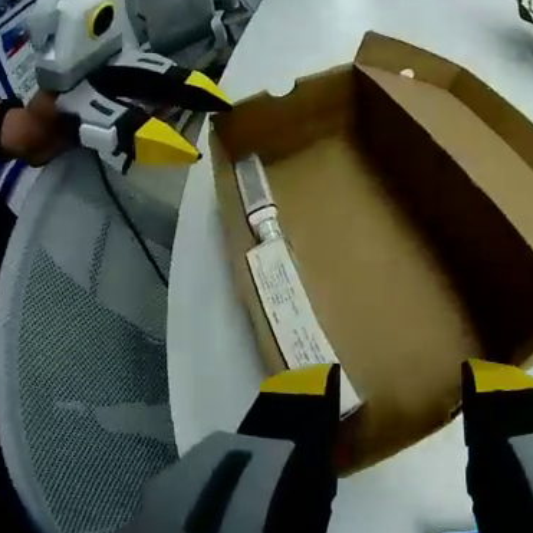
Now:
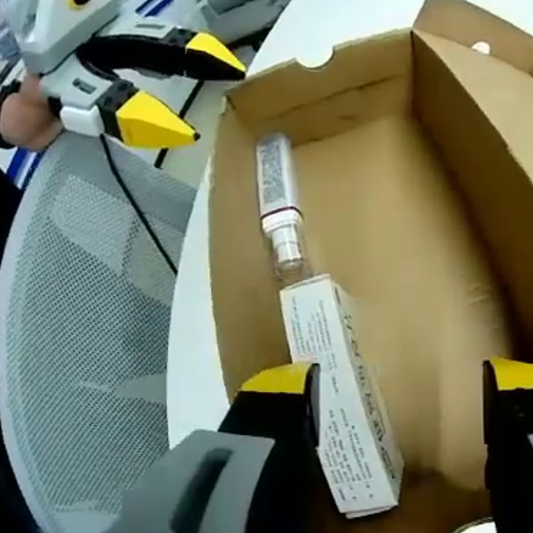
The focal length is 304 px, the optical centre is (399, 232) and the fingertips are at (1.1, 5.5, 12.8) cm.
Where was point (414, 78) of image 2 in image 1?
[358, 102]
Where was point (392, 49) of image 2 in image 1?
[340, 80]
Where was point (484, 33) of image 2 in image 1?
[409, 62]
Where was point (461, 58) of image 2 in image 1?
[394, 83]
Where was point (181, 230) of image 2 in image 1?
[167, 246]
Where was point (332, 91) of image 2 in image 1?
[295, 115]
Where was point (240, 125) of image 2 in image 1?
[223, 147]
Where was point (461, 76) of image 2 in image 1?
[397, 98]
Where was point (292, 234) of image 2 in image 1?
[275, 225]
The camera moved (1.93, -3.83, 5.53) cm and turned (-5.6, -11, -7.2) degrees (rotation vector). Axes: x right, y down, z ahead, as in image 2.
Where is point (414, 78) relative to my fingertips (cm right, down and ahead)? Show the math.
Same point in image 1: (358, 102)
Lens distortion: too large to triangulate
Depth: about 23.3 cm
Right of the camera: about 1.3 cm
Down from the camera: about -13.0 cm
From the fingertips = (right, down, depth) - fingertips = (1.3, -13.0, 23.3) - (1.1, 5.5, 12.8) = (0.2, -18.5, 10.5) cm
Between the fingers? no
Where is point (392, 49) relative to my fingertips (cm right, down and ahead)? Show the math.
Same point in image 1: (340, 80)
Lens distortion: too large to triangulate
Depth: about 20.5 cm
Right of the camera: about -0.5 cm
Down from the camera: about -14.2 cm
From the fingertips = (right, down, depth) - fingertips = (-0.5, -14.2, 20.5) - (1.1, 5.5, 12.8) = (-1.6, -19.7, 7.7) cm
Between the fingers? no
